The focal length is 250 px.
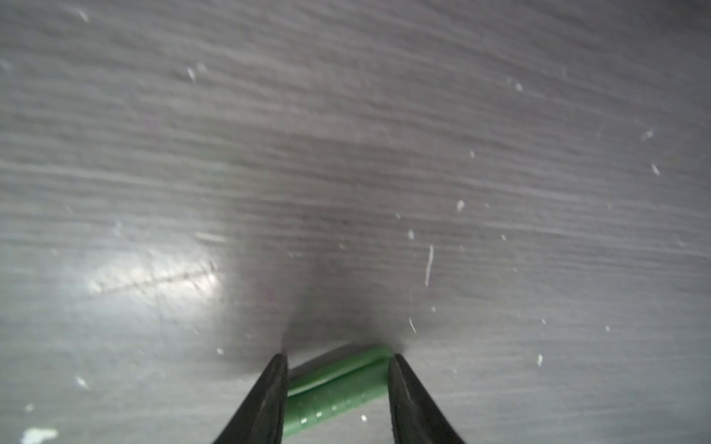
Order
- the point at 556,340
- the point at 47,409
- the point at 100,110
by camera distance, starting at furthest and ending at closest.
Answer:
the point at 556,340
the point at 47,409
the point at 100,110

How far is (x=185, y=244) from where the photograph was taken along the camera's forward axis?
0.258ft

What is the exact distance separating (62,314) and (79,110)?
5.9 centimetres

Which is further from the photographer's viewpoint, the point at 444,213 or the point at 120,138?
the point at 444,213

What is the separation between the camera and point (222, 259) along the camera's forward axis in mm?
83

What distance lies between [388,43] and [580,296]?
143mm

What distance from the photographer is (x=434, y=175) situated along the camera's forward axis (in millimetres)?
89

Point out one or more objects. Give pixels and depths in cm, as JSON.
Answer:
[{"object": "green cap", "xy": [334, 396], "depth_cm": 10.0}, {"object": "table", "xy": [346, 154], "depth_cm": 8.0}]

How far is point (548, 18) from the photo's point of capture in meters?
0.081

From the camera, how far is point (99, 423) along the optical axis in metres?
0.091

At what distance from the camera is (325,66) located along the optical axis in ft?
0.236

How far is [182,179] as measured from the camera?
73mm

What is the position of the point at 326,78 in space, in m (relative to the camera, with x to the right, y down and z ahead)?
(-0.004, -0.040, 0.073)

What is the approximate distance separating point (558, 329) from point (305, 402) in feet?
0.428

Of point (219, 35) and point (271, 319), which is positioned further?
point (271, 319)

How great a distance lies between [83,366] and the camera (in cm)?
8.4

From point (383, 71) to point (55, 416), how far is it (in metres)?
0.156

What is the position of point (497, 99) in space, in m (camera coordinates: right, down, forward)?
(0.054, -0.040, 0.085)
